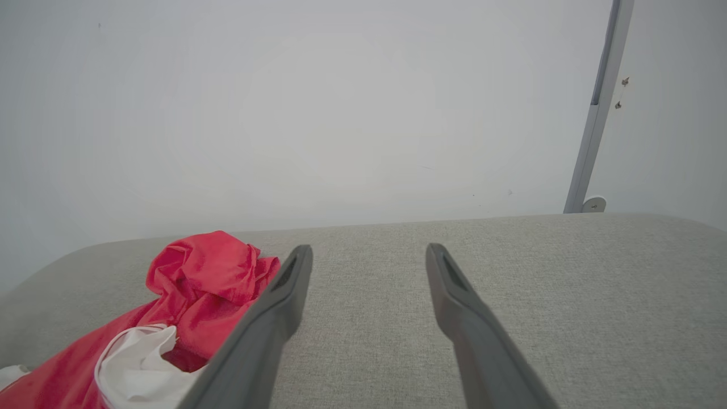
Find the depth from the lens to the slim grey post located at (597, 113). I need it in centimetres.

49.9 centimetres

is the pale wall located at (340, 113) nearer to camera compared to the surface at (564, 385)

No

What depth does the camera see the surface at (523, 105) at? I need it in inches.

17.6 inches

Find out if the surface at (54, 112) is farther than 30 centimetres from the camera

Yes

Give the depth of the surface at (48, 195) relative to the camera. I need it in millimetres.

657 millimetres

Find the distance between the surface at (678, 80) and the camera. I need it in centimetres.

45.2 centimetres

